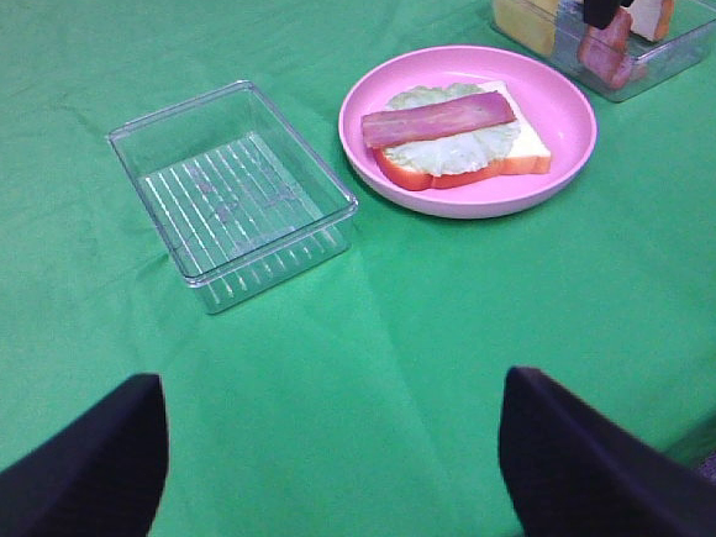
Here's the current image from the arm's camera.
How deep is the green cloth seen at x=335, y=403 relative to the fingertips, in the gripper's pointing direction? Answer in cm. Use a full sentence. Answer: The along-axis distance from the fingertips to the green cloth seen at x=335, y=403 works out to 22.6 cm.
